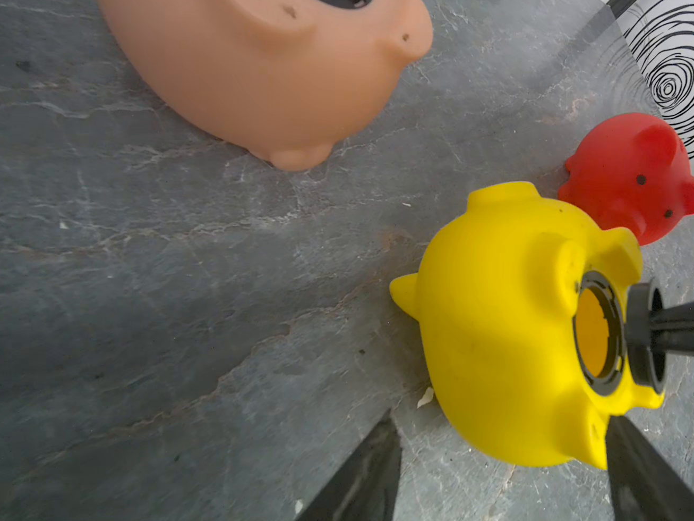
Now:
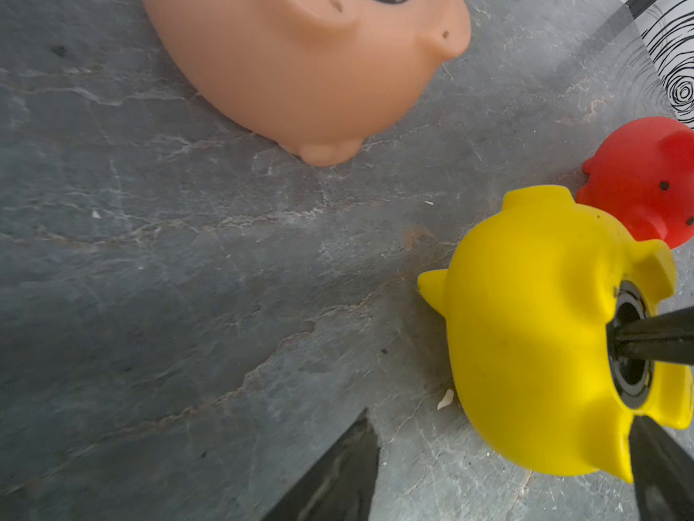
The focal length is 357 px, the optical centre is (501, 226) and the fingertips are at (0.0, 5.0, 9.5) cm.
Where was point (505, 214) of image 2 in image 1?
[471, 212]
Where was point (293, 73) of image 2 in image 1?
[253, 79]
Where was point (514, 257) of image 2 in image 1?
[478, 256]
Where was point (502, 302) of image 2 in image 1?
[471, 296]
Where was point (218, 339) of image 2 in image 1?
[191, 345]
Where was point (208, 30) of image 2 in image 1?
[167, 40]
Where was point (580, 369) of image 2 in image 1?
[549, 364]
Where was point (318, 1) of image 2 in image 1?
[271, 8]
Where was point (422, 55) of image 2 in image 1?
[383, 58]
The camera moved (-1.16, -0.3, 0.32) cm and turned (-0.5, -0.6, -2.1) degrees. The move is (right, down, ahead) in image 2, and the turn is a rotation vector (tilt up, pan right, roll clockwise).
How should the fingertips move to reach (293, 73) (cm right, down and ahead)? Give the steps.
Same point in image 1: (253, 79)
Lens distortion: small
Corrected for the turn = (253, 79) rotated by (0.5, 0.6, 2.1) degrees = (263, 67)
Shift in x = 263 - 293 = -30 px
Pixels from centre = 263 - 501 = -238 px
Depth = (focal length * move right - pixels from centre * move ahead) / shift = (357 * (-1.16) - (-238) * 0.32) / (-30) = (-414.12 - (-76.16)) / (-30) = -337.96 / (-30) = 11.3 cm
Right of the camera ≈ -6.6 cm
Down from the camera ≈ -4.5 cm
Offset = (right, down, depth) - fingertips = (-6.6, -4.5, 11.3) - (0.0, 5.0, 9.5) = (-6.6, -9.5, 1.8) cm
Would the fingertips close on that exact spot? no
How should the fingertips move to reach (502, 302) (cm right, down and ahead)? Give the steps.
Same point in image 1: (471, 296)
Lens distortion: small
Corrected for the turn = (471, 296) rotated by (0.5, 0.6, 2.1) degrees = (472, 292)
Shift in x = 472 - 502 = -30 px
Pixels from centre = 472 - 501 = -29 px
Depth = (focal length * move right - pixels from centre * move ahead) / shift = (357 * (-1.16) - (-29) * 0.32) / (-30) = (-414.12 - (-9.28)) / (-30) = -404.84 / (-30) = 13.5 cm
Right of the camera ≈ 0.0 cm
Down from the camera ≈ 2.7 cm
Offset = (right, down, depth) - fingertips = (0.0, 2.7, 13.5) - (0.0, 5.0, 9.5) = (0.0, -2.3, 4.0) cm
Would the fingertips close on that exact spot? no
